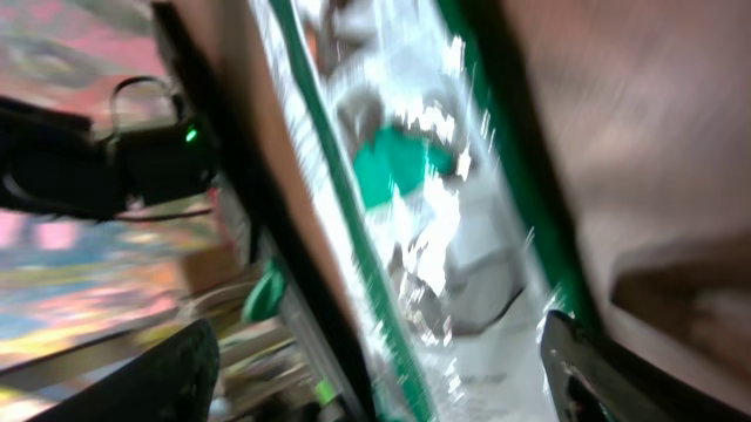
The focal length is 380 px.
approach-axis distance from the gripper tips to the blurred package at column 453, row 223 (cm) ... 2.6
the blurred package at column 453, row 223 left/right from fingers (cm; count right as positive) ... +2.3
